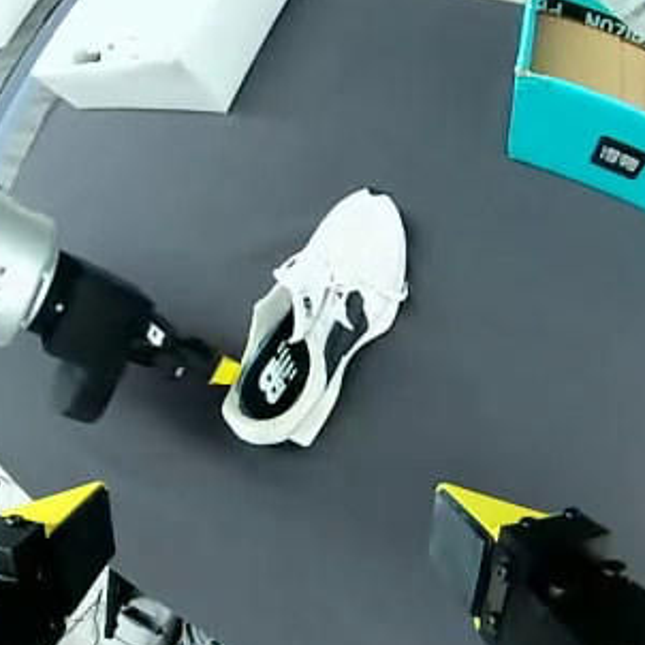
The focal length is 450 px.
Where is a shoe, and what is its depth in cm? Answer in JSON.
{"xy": [338, 293], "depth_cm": 42.1}
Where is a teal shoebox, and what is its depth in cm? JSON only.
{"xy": [609, 75], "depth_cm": 39.6}
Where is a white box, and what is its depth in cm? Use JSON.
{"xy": [167, 28], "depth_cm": 51.6}
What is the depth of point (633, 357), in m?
0.364
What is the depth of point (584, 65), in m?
0.410
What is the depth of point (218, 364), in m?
0.396
